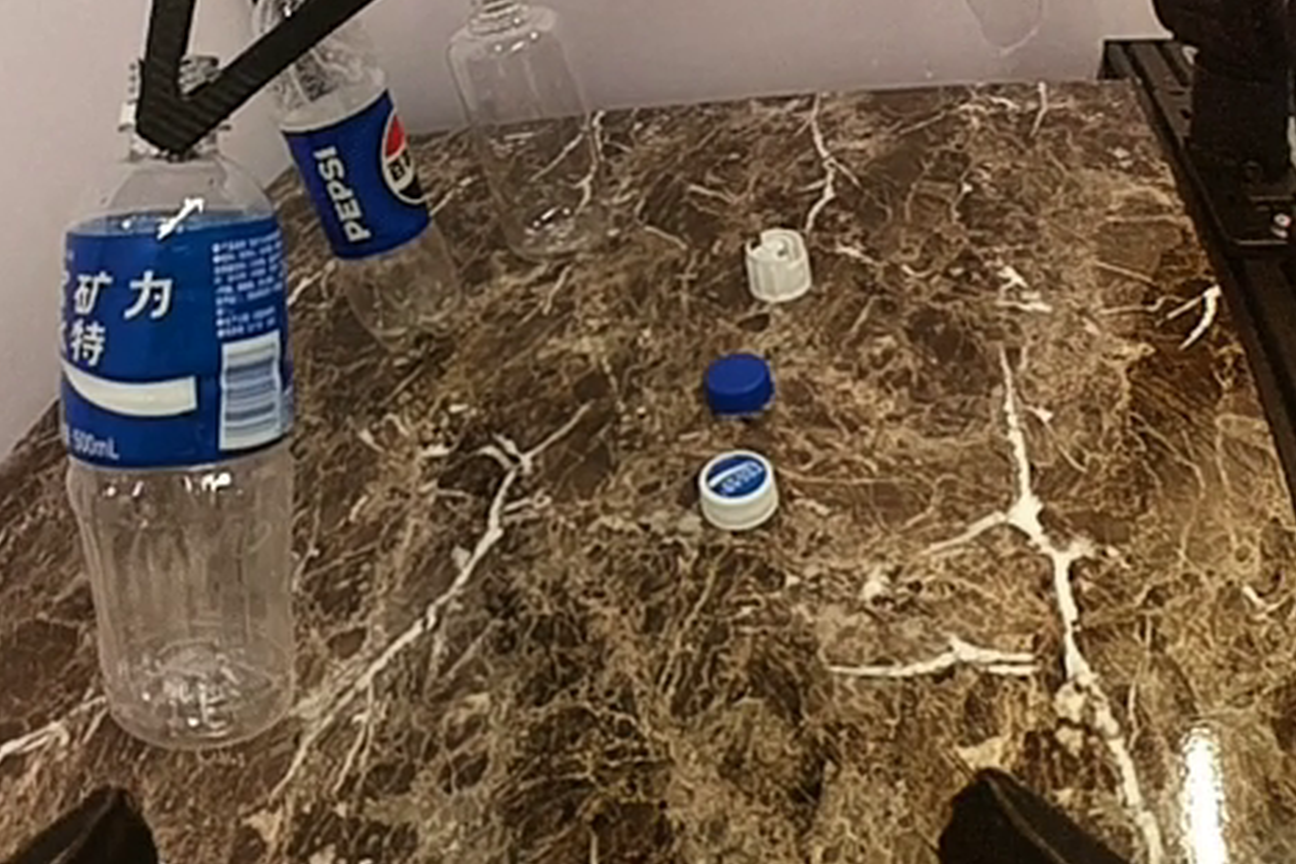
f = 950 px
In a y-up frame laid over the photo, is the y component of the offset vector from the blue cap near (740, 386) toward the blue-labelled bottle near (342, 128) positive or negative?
Positive
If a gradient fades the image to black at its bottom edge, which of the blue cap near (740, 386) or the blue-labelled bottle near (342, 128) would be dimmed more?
The blue cap
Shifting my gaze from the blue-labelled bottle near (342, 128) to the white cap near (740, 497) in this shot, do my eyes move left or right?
Right
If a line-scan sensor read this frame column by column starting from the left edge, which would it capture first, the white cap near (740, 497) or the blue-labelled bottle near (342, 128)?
The blue-labelled bottle
